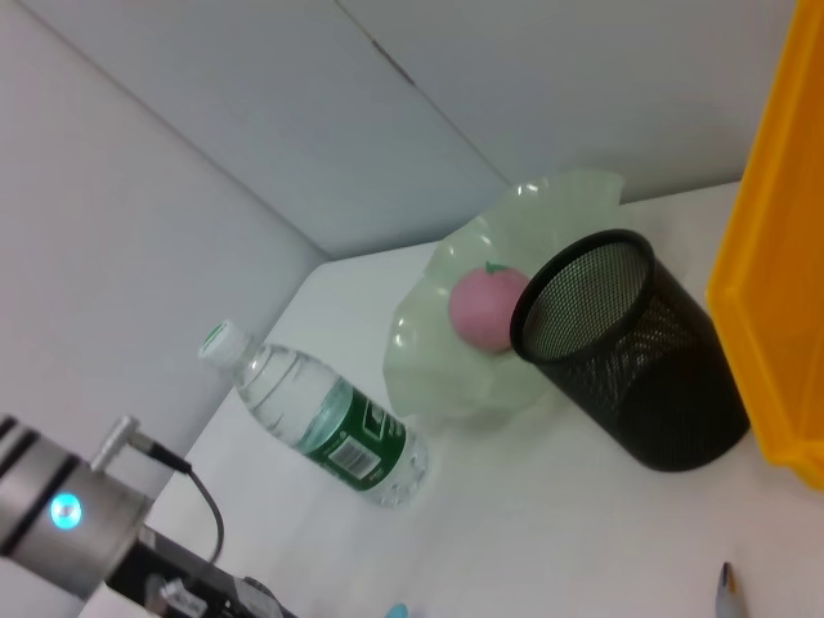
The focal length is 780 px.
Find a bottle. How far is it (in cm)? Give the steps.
Pixel: (323, 417)
Endpoints: (206, 337), (423, 483)
Apparent span = √((423 - 206)² + (483 - 337)²) = 262 px
Real span ≈ 18.3 cm
Distance from the camera = focal length · real span / apparent span = 780 · 18.3 / 262 = 54.5 cm
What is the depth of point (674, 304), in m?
0.362
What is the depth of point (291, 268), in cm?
101.2
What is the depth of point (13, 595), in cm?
82.8
